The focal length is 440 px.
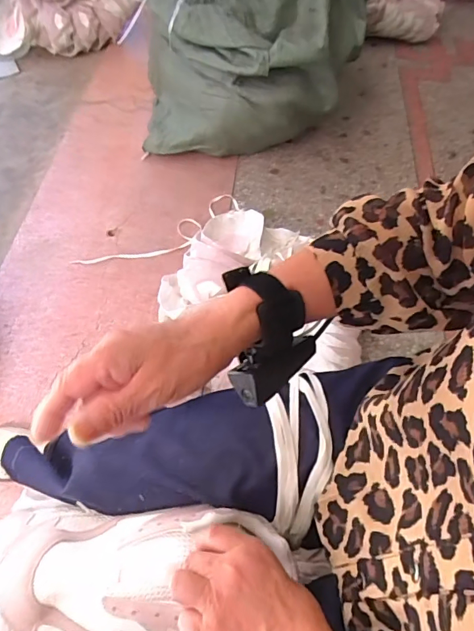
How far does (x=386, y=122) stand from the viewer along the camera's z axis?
140.1 cm

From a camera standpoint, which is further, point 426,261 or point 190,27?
point 190,27

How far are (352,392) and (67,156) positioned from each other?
1119 millimetres

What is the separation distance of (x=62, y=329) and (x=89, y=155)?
54.7cm

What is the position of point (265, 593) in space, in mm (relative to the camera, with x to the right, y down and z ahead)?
(21, 194, 326)

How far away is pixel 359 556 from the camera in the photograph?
1.111 ft

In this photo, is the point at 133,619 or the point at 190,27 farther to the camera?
the point at 190,27

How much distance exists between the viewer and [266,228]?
1.125 meters

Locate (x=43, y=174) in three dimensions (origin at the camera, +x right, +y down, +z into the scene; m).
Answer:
(-0.539, -0.397, 1.228)

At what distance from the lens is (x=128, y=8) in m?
1.376

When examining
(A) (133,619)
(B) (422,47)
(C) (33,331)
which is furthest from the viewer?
(B) (422,47)

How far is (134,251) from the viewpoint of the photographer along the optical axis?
108.5 centimetres

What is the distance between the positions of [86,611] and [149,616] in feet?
0.172

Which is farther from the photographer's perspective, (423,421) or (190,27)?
(190,27)

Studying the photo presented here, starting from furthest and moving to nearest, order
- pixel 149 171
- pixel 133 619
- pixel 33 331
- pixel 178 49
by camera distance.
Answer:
pixel 149 171
pixel 178 49
pixel 33 331
pixel 133 619

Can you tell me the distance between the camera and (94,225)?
3.669ft

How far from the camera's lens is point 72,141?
1271 millimetres

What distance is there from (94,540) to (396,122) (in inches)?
58.03

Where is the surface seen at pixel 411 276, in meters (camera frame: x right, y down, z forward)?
(0.128, -0.029, 0.315)

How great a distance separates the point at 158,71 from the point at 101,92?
0.327m

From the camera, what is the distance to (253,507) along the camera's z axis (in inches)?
17.45

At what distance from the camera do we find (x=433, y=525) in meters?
0.263

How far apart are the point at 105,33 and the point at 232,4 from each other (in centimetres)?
64.3
